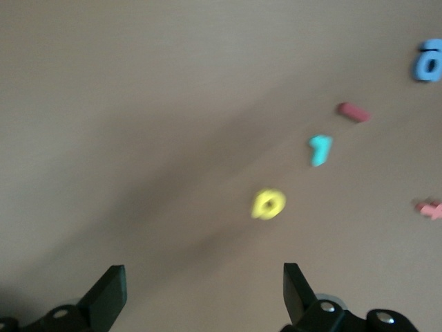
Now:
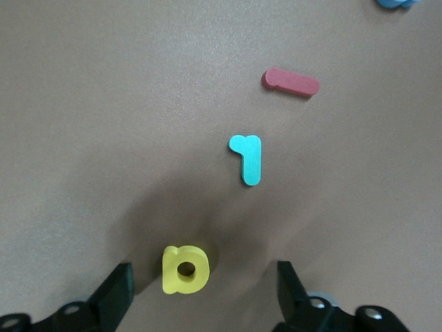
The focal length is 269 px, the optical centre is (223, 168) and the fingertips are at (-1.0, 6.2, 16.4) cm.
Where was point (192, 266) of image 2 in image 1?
[270, 204]
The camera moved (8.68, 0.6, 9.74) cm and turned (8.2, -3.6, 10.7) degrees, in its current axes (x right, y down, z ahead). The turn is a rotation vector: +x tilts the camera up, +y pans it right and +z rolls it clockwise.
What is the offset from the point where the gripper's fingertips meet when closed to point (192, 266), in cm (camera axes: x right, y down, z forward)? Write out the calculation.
Same point in image 1: (270, 204)
Lens distortion: small
Without the rotation = (270, 204) rotated by (-8.2, 3.6, -10.7) degrees = (299, 233)
Disparity in x = 299 − 192 = 107 px
Pixels from centre = 299 − 223 = 76 px
Depth = (focal length × move right − pixels from centre × move ahead) ÷ disparity = (269 × 8.68 − 76 × 9.74) ÷ 107 = (2334.92 − 740.24) ÷ 107 = 1594.68 ÷ 107 = 14.9 cm
Right of the camera = (x − centre x) × depth ÷ focal length = (192 − 223) × 14.9 ÷ 269 = -1.7 cm
Down from the camera = (y − centre y) × depth ÷ focal length = (266 − 168) × 14.9 ÷ 269 = 5.4 cm
From the fingertips = (right, down, depth) − fingertips = (-1.7, 5.4, 14.9) − (-1.0, 6.2, 16.4) = (-0.7, -0.8, -1.5) cm
Would the fingertips close on that exact spot? yes
